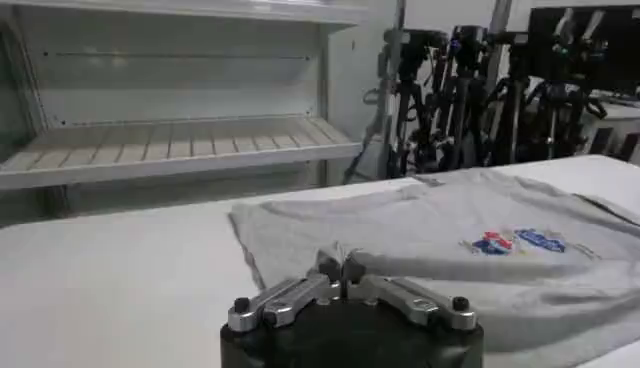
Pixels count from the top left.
Operator: Report the depth value at the shirt at (x=440, y=225). Answer in inches.
Robot: 18.6 inches.
Operator: Please determine whether point (x=54, y=296) is closer to the camera than point (x=367, y=101).
Robot: Yes.
Operator: distance from camera to point (x=339, y=239) (inches)?
Robot: 17.0 inches.
Operator: ok so point (x=520, y=259) and point (x=82, y=213), which one is further away from the camera in this shot
Robot: Point (x=82, y=213).
Operator: does the camera sit more than 70 inches from point (x=339, y=140)
Robot: No.
